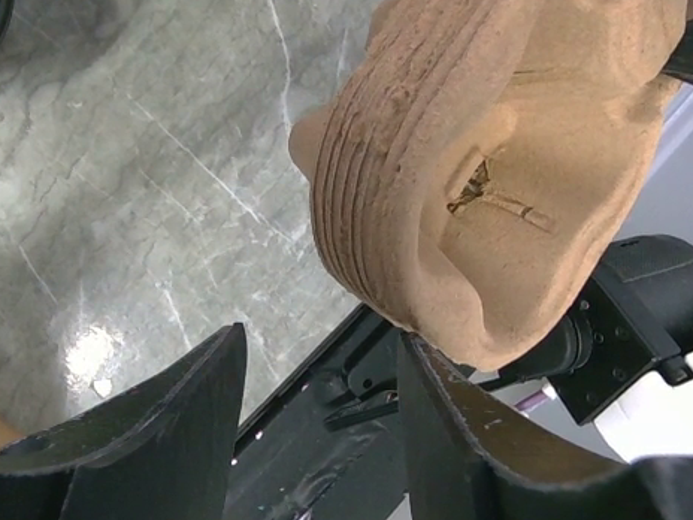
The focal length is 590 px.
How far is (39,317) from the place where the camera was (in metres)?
0.28

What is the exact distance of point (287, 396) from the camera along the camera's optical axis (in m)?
0.34

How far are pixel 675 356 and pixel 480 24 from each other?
0.17 metres

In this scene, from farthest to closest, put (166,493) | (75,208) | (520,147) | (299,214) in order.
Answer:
1. (299,214)
2. (75,208)
3. (520,147)
4. (166,493)

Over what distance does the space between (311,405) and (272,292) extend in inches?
2.92

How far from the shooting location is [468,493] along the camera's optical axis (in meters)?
0.07

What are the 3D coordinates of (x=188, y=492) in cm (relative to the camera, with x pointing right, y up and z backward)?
(-2.6, -3.9, -9.6)

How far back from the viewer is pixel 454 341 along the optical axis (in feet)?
0.51

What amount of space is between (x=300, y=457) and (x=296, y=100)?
0.673ft

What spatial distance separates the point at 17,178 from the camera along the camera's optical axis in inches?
10.30

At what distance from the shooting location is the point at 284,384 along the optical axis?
0.34 m

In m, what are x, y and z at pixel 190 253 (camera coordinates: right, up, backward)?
(-0.080, 0.003, -0.300)

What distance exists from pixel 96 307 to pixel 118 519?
23.9cm

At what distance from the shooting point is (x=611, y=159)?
0.18 metres

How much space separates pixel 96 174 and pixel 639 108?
229mm

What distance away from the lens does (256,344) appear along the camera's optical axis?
12.75 inches

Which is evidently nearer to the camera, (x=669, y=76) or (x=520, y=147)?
(x=669, y=76)

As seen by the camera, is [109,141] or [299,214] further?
[299,214]

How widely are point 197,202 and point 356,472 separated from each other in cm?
19.3

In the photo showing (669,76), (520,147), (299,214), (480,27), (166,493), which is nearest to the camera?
(166,493)

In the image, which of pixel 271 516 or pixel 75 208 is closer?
pixel 75 208

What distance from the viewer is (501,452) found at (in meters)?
0.07

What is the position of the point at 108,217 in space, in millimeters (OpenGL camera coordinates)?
(-115, 20, -280)
